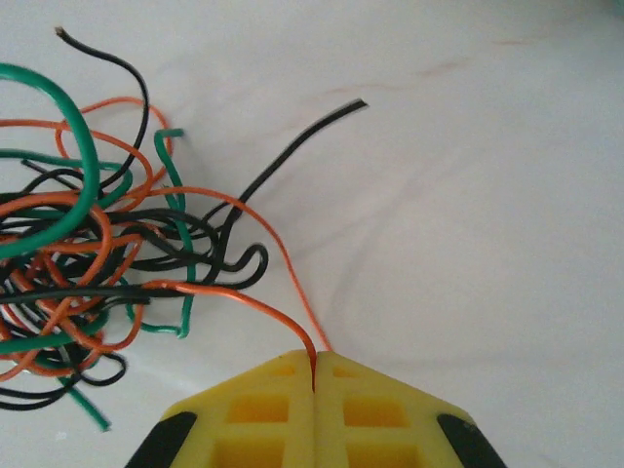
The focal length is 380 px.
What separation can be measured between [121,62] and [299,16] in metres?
0.07

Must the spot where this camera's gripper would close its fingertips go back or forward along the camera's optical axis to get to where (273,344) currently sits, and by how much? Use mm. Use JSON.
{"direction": "forward", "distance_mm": 55}

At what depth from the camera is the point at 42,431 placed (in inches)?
5.98

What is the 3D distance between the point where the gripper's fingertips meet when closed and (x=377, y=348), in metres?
0.06

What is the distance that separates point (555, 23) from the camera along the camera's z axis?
0.14m

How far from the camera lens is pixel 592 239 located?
0.14 metres

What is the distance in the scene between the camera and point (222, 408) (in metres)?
0.07

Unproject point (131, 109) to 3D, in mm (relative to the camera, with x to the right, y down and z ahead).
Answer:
(-68, -47, 145)

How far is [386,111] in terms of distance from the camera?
0.14 m

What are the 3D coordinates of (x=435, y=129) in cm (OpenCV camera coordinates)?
(4.7, -3.9, 14.4)

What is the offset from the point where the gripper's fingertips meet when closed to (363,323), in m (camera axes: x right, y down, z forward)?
(0.019, 0.001, 0.054)

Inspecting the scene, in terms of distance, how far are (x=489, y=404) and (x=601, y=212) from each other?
0.09 metres

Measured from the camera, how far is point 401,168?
145mm

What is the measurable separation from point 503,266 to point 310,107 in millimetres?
95

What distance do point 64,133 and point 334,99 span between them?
10.4cm

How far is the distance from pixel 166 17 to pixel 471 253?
5.75 inches

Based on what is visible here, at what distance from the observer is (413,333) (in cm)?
14.8

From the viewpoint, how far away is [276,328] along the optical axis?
0.488ft

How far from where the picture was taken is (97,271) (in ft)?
0.38

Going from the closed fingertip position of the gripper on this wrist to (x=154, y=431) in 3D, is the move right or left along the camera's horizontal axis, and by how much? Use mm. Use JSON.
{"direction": "left", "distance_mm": 26}

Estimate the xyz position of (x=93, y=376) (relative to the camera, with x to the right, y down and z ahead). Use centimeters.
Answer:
(-8.6, 5.7, 15.1)

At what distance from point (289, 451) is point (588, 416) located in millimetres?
152
